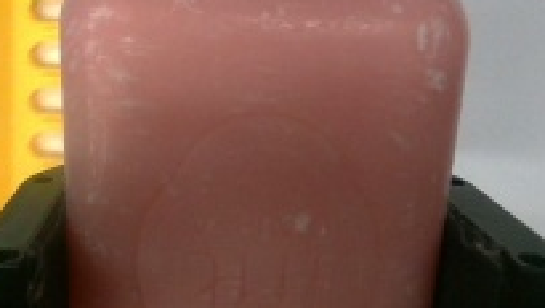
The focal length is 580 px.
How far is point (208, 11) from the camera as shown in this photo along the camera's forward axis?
0.071 meters

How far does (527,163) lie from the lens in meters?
0.218

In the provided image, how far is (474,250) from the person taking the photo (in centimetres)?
7.9

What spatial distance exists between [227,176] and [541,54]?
17.3 cm

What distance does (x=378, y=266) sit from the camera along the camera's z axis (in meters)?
0.080

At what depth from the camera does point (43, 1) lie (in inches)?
8.29

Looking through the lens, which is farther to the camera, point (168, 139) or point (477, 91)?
point (477, 91)

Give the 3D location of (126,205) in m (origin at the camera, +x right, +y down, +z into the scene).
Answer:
(-0.019, 0.007, 0.074)

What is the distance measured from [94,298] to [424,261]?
4.6 cm

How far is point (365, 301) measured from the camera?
80mm

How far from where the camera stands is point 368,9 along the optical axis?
2.90 inches

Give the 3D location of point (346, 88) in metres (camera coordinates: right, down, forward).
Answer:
(0.009, -0.008, 0.074)

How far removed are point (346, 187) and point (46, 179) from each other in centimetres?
4.9

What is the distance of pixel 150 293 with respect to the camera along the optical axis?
77 mm

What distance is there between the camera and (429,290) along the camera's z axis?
0.275 ft

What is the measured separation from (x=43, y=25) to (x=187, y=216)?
16.6 centimetres

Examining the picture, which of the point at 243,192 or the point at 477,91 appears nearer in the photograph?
the point at 243,192

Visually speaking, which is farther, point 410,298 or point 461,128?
point 461,128

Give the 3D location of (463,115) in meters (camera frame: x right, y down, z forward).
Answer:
(0.066, -0.013, 0.217)

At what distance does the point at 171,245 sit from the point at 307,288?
19 millimetres

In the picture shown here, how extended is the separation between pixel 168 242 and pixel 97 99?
2.1 cm
